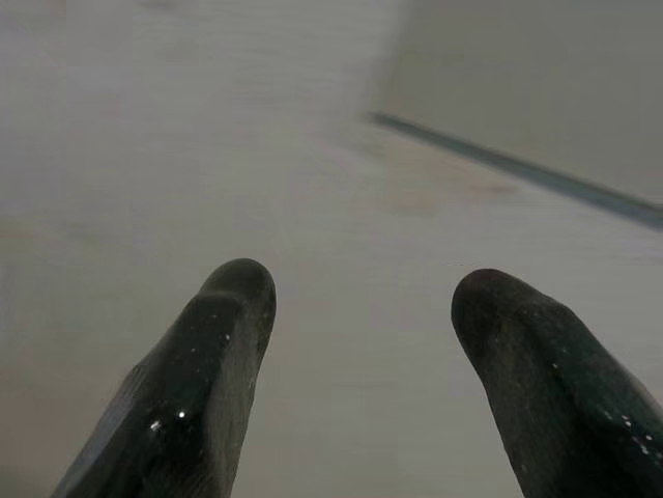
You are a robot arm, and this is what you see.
**How far away does point (204, 26) sit from the point where this was shot? Measure in inches. Roughly is fine. Digits only.**
11

**How much distance separates the camera from point (359, 276)? Measure in inches. Roughly is fine. Digits only.**
13

**What's the depth to point (109, 245)? Measure in inches. Roughly is fine. Digits only.**
14

